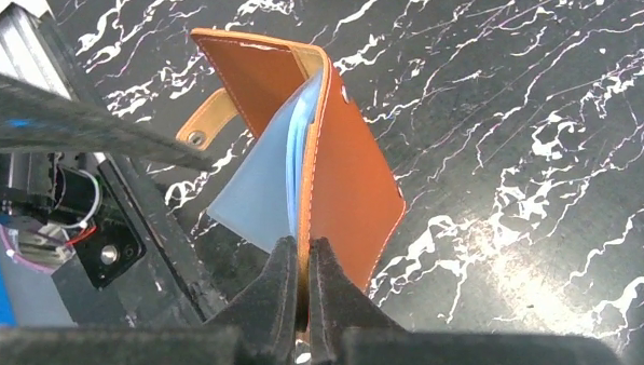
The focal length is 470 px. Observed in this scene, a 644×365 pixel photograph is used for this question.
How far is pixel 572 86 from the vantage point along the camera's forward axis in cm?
41.6

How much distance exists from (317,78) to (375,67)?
0.328 m

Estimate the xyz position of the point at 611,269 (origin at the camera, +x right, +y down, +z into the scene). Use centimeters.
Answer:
(23.0, 6.9, 37.5)

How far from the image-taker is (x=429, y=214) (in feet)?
1.383

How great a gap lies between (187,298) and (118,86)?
0.268 meters

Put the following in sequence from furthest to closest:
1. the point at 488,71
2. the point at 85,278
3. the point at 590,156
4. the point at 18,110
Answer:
the point at 85,278
the point at 488,71
the point at 590,156
the point at 18,110

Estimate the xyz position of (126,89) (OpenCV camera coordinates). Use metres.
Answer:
(-0.231, -0.110, 0.547)

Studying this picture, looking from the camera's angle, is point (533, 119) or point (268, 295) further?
point (533, 119)

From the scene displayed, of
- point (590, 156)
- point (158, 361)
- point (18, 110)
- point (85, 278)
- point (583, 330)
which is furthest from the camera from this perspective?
point (85, 278)

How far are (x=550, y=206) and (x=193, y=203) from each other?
0.339 m

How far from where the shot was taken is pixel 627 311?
1.197 ft

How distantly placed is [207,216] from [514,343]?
0.464m

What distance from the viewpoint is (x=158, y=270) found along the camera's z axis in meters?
0.482

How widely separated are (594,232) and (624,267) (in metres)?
0.033

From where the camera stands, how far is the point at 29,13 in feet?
2.052

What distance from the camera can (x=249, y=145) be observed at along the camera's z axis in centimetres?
48.6

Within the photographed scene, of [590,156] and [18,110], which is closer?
[18,110]

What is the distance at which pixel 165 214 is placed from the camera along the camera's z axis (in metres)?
0.494

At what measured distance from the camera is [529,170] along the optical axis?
409mm

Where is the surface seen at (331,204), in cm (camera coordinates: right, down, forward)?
(0.3, 0.7, 15.7)

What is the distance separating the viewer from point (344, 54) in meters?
0.482

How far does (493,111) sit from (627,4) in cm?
14.9

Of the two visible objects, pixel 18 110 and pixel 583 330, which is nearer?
pixel 18 110
